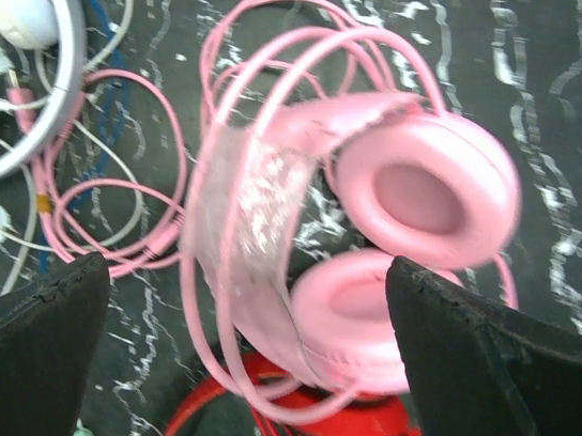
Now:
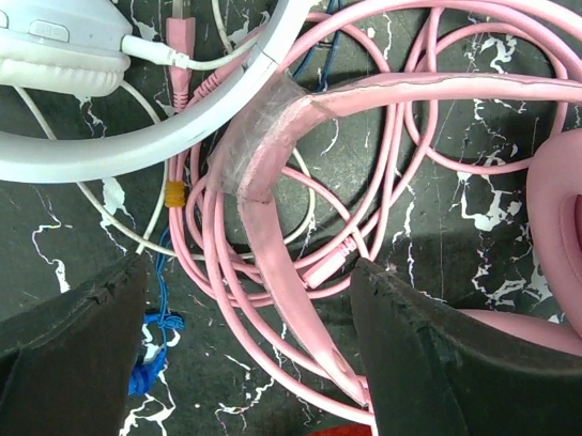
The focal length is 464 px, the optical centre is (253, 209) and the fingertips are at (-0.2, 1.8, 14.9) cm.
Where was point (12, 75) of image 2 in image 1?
out of view
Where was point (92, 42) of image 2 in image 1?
out of view
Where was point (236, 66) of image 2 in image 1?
[46, 100]
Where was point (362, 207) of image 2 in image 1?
[177, 192]
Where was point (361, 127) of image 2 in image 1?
[155, 133]
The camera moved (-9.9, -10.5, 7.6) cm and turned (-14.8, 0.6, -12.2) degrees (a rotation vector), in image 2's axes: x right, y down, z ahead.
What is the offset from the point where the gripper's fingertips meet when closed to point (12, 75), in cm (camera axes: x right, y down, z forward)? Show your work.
Same point in image 1: out of view, so can't triangulate
Depth ≈ 13.9 cm
Right of the camera = (x - centre x) * depth / focal length = (12 - 253) * 13.9 / 464 = -7.2 cm
Down from the camera = (y - centre y) * depth / focal length = (75 - 209) * 13.9 / 464 = -4.0 cm
Offset = (right, down, depth) - fingertips = (-7.2, -4.0, 13.9) - (-0.2, 1.8, 14.9) = (-7.0, -5.8, -1.0) cm
If I closed now, would that point be between the fingertips? no
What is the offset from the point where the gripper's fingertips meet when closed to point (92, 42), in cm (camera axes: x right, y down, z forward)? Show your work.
Same point in image 1: out of view, so can't triangulate
Depth ≈ 14.6 cm
Right of the camera = (x - centre x) * depth / focal length = (92 - 253) * 14.6 / 464 = -5.1 cm
Down from the camera = (y - centre y) * depth / focal length = (42 - 209) * 14.6 / 464 = -5.3 cm
Offset = (right, down, depth) - fingertips = (-5.1, -5.3, 14.6) - (-0.2, 1.8, 14.9) = (-4.9, -7.1, -0.3) cm
If I closed now, would that point be between the fingertips? no
